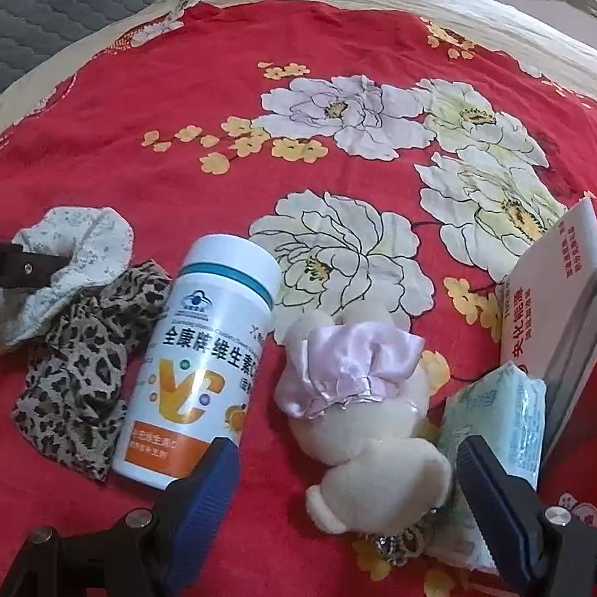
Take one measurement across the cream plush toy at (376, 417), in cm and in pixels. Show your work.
True size ≈ 5.7 cm
Edges: (294, 436), (427, 406)
Size in the image = √((427 − 294)² + (436 − 406)²) = 136 px
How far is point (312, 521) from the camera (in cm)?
13.9
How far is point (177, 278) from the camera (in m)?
0.146
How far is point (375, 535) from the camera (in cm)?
13.8
